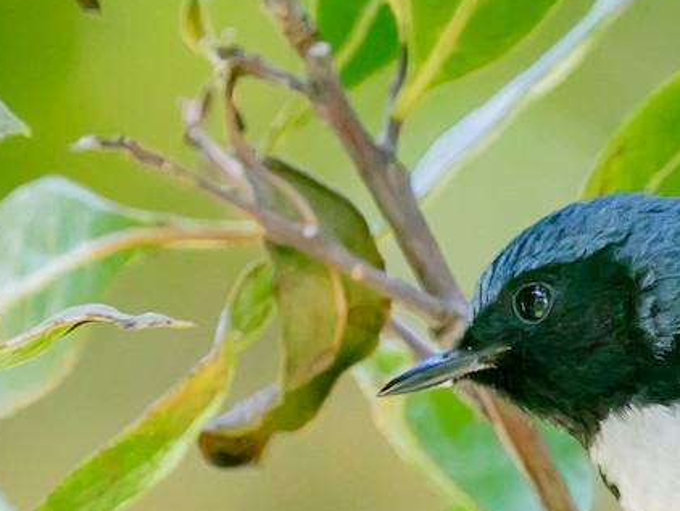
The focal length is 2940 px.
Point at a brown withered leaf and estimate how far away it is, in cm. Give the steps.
Location: (305, 323)
Opposite edges: (258, 463), (339, 195)
Size in the image = √((339 - 258)² + (463 - 195)²) = 280 px
Real size ≈ 3.2 cm
Depth = focal length · real size / size in the image = 2940 · 3.2 / 280 = 33.6 cm
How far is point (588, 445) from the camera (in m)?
0.399
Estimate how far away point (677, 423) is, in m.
0.379
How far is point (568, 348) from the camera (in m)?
0.387
